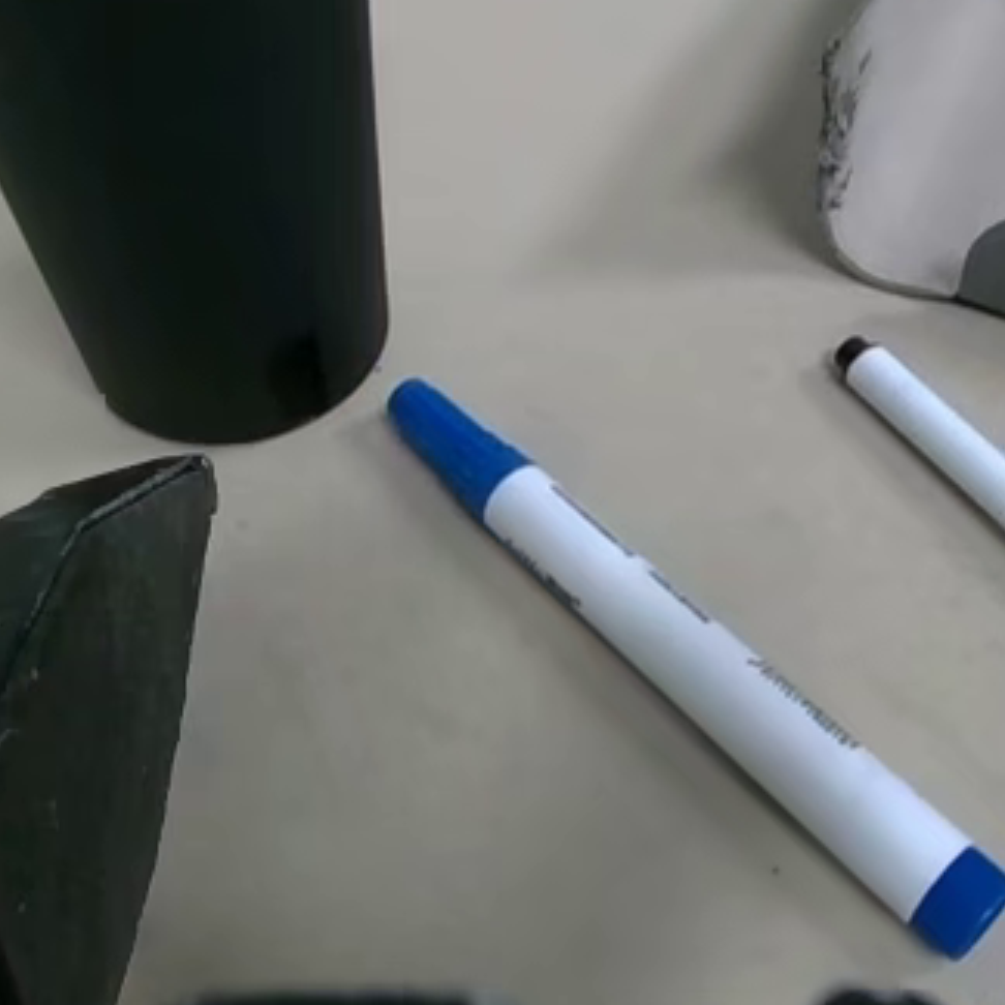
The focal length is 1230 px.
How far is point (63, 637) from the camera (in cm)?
7.1
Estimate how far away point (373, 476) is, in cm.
21.7
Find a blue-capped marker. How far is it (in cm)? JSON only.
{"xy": [941, 885], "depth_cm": 15.1}
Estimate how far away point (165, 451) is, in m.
0.222
